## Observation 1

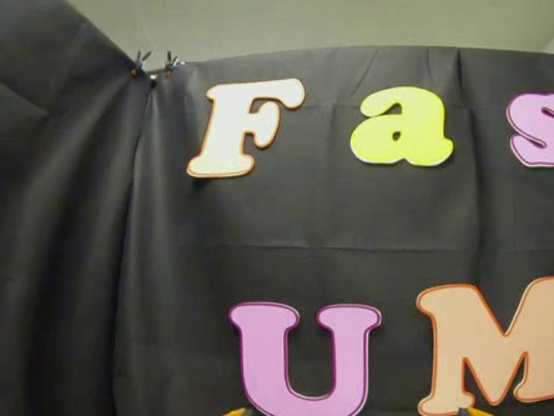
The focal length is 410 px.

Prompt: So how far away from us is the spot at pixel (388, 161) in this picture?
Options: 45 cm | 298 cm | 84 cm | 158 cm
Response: 84 cm

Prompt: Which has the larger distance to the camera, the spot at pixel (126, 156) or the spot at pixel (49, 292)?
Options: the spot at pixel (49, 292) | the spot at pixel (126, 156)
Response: the spot at pixel (126, 156)

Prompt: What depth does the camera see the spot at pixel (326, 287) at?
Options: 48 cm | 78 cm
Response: 78 cm

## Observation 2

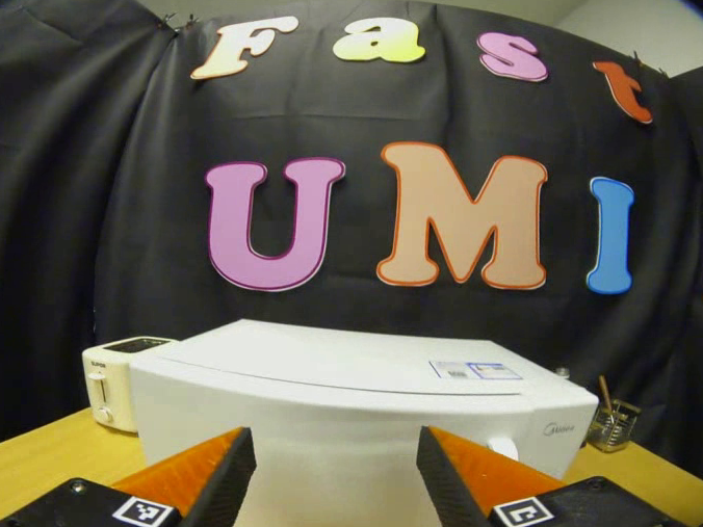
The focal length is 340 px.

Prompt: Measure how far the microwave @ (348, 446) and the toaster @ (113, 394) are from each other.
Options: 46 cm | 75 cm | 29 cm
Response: 46 cm

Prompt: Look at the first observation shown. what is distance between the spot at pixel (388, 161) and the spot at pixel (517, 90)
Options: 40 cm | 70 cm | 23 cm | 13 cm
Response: 40 cm

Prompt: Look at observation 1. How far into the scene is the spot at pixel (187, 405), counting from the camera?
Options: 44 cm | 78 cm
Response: 78 cm

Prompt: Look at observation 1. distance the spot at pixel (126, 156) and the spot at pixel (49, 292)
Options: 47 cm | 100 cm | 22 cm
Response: 47 cm

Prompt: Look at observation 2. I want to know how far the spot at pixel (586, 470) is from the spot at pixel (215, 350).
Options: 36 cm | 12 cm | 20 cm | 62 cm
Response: 62 cm

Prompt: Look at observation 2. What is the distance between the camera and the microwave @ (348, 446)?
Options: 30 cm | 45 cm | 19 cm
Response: 19 cm

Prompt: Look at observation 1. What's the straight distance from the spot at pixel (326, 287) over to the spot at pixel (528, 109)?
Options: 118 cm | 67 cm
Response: 67 cm

